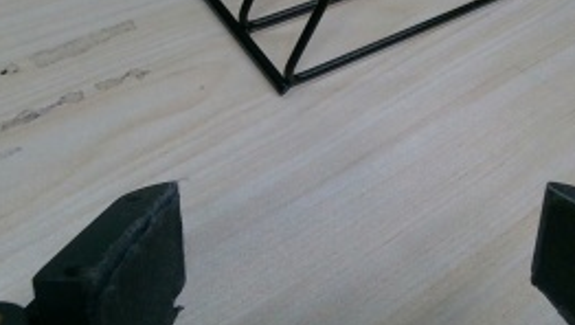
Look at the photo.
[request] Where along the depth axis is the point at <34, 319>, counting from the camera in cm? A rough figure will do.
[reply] About 7 centimetres from the camera.
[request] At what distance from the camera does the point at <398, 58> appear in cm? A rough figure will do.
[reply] 19 centimetres, roughly.
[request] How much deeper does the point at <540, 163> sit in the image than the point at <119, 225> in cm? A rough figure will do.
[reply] Estimated 8 centimetres.
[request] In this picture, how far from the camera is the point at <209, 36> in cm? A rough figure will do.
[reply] Roughly 19 centimetres from the viewpoint.
